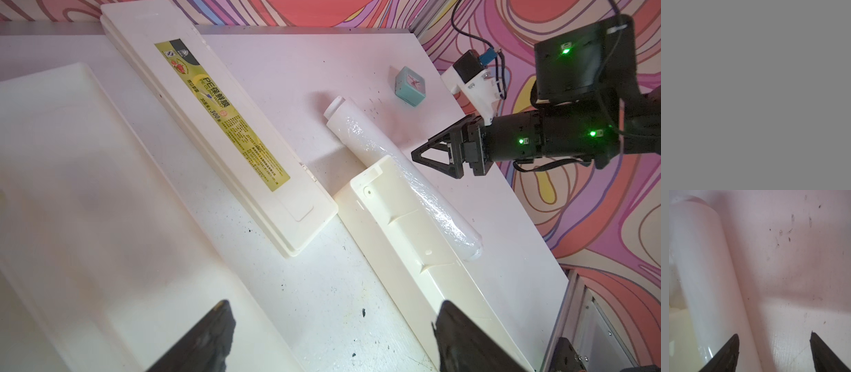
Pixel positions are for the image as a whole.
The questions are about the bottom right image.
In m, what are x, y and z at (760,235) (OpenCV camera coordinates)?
(0.001, -0.061, 0.147)

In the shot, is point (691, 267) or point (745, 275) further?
point (745, 275)

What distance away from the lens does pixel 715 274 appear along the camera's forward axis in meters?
0.12

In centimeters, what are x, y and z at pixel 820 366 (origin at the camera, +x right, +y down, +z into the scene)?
(4.8, 6.4, 7.5)

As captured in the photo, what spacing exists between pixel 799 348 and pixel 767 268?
113 mm

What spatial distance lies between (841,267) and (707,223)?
17.5 cm

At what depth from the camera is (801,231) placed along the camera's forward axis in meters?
0.13

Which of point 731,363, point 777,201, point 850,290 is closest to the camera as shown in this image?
point 731,363

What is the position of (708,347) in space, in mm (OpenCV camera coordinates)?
(-52, 64, 116)

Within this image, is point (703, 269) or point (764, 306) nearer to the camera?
point (703, 269)

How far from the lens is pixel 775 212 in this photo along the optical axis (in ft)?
0.46

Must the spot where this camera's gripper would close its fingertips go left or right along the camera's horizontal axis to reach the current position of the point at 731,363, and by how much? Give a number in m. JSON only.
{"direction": "left", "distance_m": 0.035}

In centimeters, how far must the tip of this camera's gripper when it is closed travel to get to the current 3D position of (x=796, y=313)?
5.5

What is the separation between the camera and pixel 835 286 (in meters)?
0.12

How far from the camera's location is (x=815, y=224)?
0.418 ft

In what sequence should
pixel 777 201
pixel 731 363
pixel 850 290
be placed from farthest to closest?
pixel 777 201 → pixel 850 290 → pixel 731 363

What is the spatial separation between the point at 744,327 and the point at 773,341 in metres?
0.05

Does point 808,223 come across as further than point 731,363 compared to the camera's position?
Yes

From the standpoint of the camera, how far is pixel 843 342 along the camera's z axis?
0.12 meters

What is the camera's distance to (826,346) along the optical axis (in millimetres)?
69

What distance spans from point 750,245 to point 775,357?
15.3 centimetres

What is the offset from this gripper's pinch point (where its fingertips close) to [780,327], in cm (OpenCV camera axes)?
(1.3, 1.1, 4.8)

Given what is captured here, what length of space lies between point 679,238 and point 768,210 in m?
0.11

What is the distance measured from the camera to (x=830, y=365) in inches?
2.33

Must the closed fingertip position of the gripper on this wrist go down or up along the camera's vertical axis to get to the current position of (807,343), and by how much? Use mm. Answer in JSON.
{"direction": "down", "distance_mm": 31}

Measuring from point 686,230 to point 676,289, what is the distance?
0.10 meters

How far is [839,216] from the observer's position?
0.12 meters
